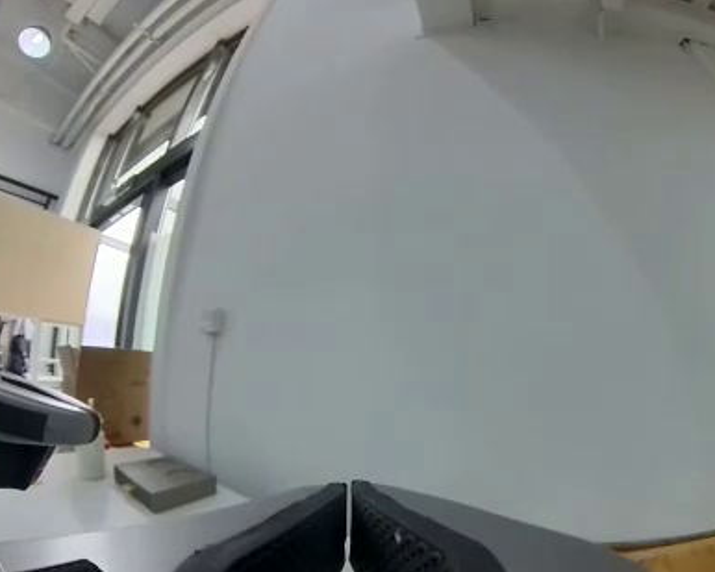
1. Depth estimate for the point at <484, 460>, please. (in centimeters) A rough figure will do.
49 cm
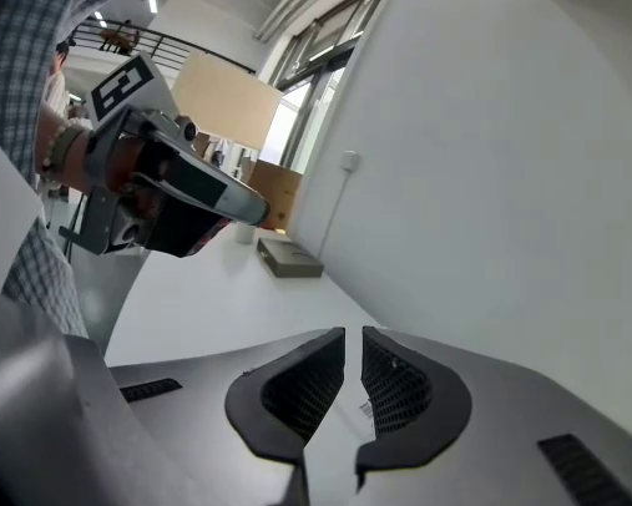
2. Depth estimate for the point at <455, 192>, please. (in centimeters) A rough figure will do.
46 cm
